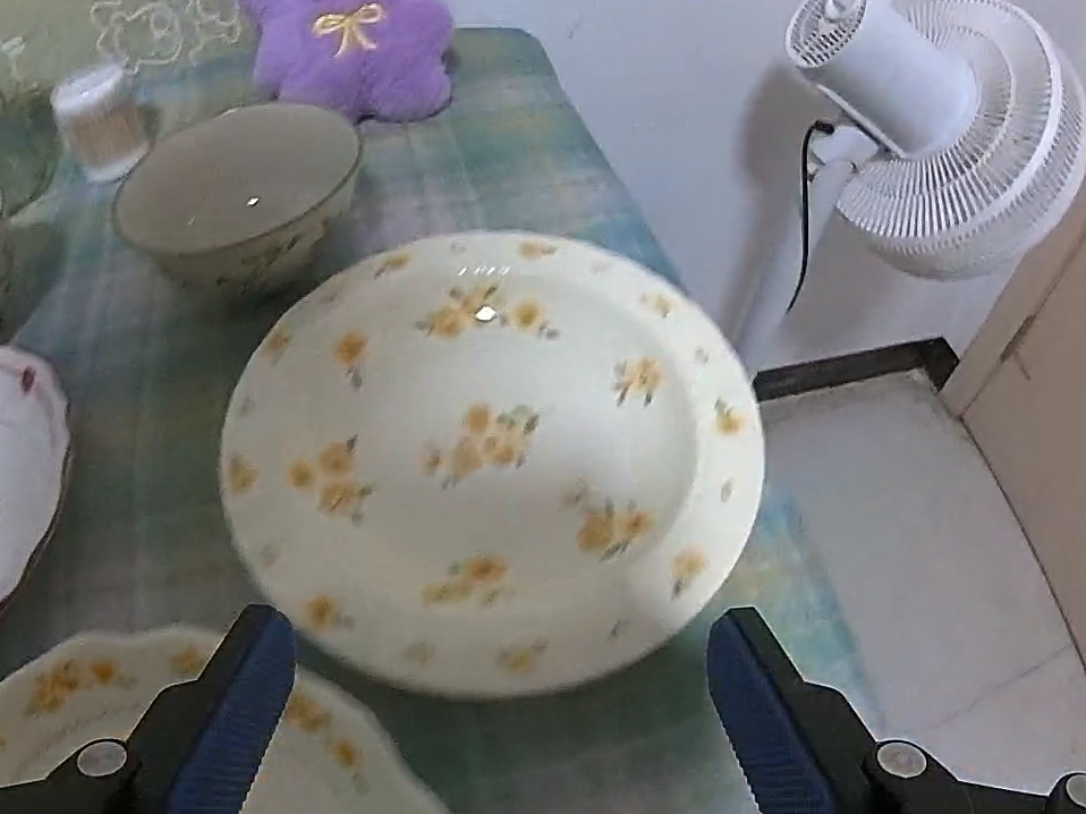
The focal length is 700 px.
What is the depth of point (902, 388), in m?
1.197
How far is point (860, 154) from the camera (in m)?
0.516
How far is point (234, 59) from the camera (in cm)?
49.3
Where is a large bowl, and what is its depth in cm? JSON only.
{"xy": [235, 198], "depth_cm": 33.8}
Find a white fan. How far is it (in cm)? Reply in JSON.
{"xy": [953, 162], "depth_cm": 45.4}
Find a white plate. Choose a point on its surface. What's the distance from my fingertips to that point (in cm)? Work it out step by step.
Where the fingertips would meet: pixel (503, 628), depth ≈ 12.9 cm
White plate: pixel (493, 449), depth ≈ 28.4 cm
Ahead = object depth - fingertip depth = 28.4 - 12.9 = 15.5 cm
Right of the fingertips ≈ -0.3 cm
Down from the fingertips ≈ -3.1 cm
Total distance = sqrt(ahead^2 + right^2 + down^2) = sqrt(15.5^2 + (-0.3)^2 + (-3.1)^2) = 15.8 cm
